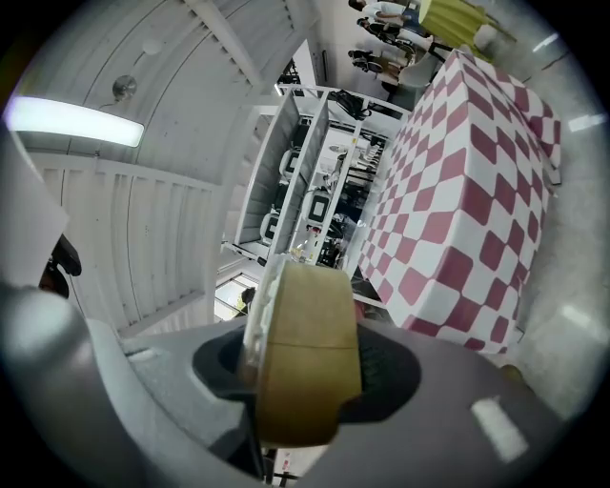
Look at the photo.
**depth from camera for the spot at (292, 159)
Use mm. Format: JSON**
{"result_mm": 1548}

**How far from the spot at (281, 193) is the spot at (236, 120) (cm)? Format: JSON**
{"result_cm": 192.5}

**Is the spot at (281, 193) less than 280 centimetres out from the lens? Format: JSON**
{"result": true}

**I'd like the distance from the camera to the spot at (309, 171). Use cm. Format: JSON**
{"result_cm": 182.8}

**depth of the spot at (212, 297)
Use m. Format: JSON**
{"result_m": 2.793}

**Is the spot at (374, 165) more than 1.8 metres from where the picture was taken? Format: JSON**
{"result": true}

